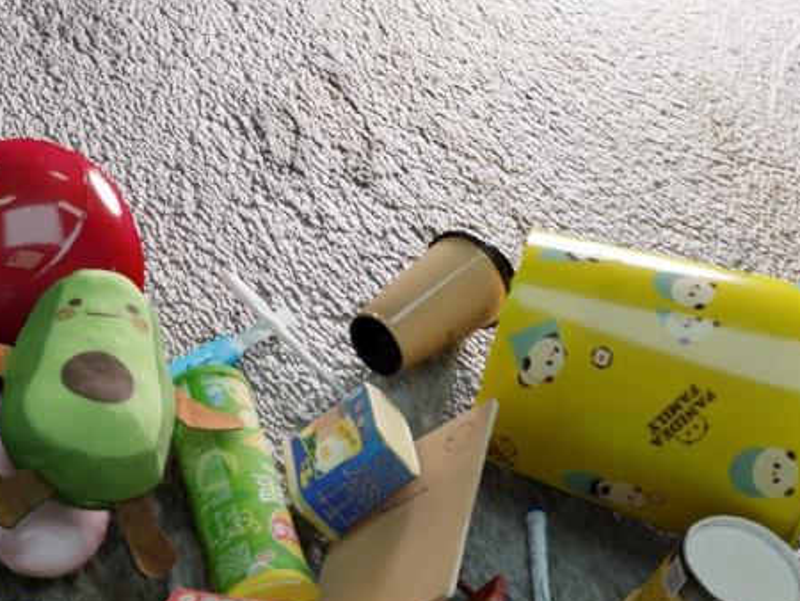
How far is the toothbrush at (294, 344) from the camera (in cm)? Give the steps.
Edges: (222, 273), (351, 398)
Physical size across the view ≈ 14.8 cm
Size in pixels = √((351 - 222)² + (398 - 273)²) = 180 px
Focal length ≈ 1630 px
Distance from the camera = focal length · physical size / size in pixels = 1630 · 14.8 / 180 = 134.0 cm
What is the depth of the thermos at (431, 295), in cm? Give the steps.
Edges: (370, 370), (498, 249)
Physical size across the view ≈ 14.8 cm
Size in pixels = √((498 - 370)² + (370 - 249)²) = 176 px
Distance from the camera = focal length · physical size / size in pixels = 1630 · 14.8 / 176 = 137.1 cm
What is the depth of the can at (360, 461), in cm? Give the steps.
Edges: (292, 503), (405, 419)
Physical size across the view ≈ 10.4 cm
Size in pixels = √((405 - 292)² + (503 - 419)²) = 141 px
Distance from the camera = focal length · physical size / size in pixels = 1630 · 10.4 / 141 = 120.2 cm
